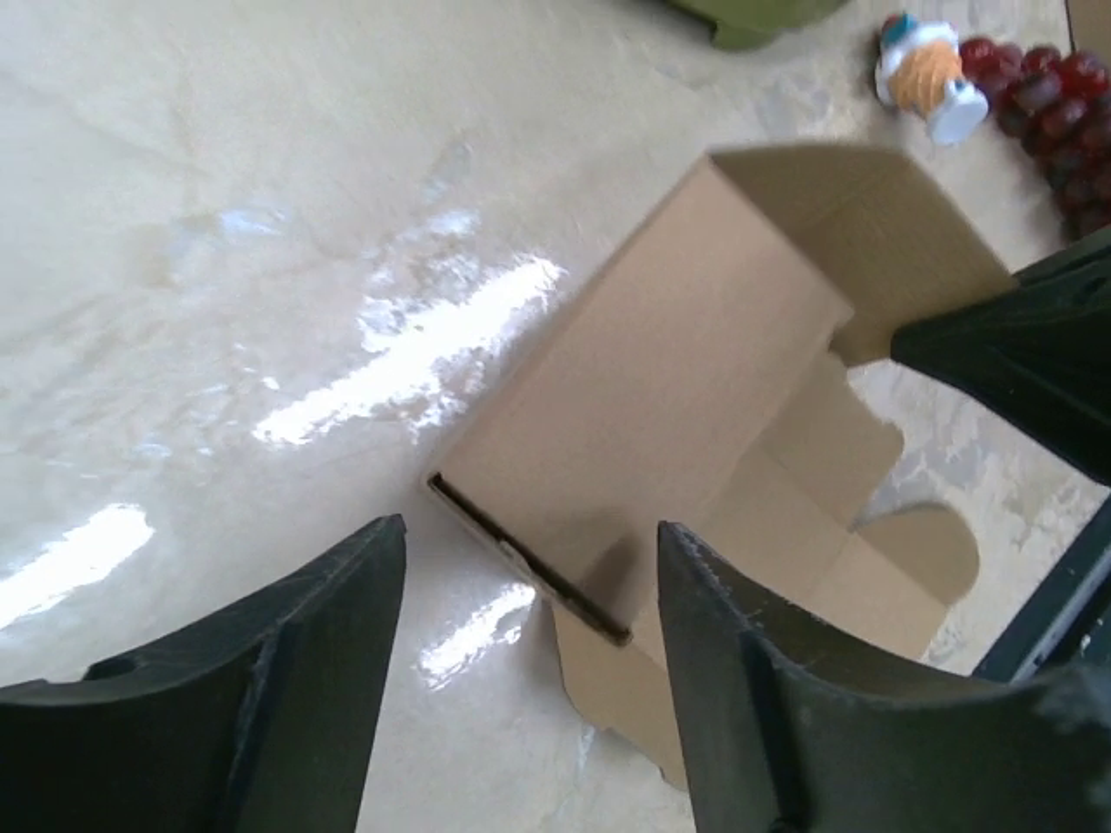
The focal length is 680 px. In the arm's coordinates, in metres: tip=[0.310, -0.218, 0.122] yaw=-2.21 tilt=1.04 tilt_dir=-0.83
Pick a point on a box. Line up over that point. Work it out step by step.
Box: pixel (684, 398)
Going straight down, the gripper lands at: (521, 533)
Gap right in the image ≈ 0.038 m
Gap up in the image ≈ 0.032 m
Image right, in the arm's axes = (cos(yaw), sin(yaw)) = (cos(-2.21), sin(-2.21)) = (-0.597, -0.803)
Image up, in the arm's axes = (-sin(yaw), cos(yaw)) = (0.803, -0.597)
Move = gap right × image right + gap up × image up = 0.038 × (-0.597, -0.803) + 0.032 × (0.803, -0.597) = (0.003, -0.050) m
Goal = tip + move = (0.310, -0.218) + (0.003, -0.050) = (0.313, -0.268) m
Distance to move = √(0.003² + (-0.050)²) = 0.050 m
Lined up before the move (within 0.02 m)? 0.050 ≥ 0.02, so no
